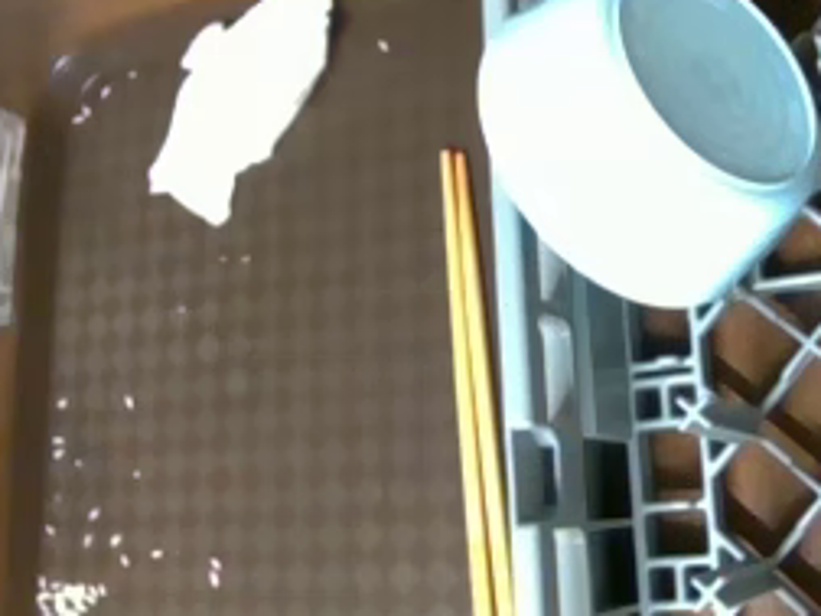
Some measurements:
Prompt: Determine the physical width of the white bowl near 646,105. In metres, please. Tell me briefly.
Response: Approximately 0.105 meters.

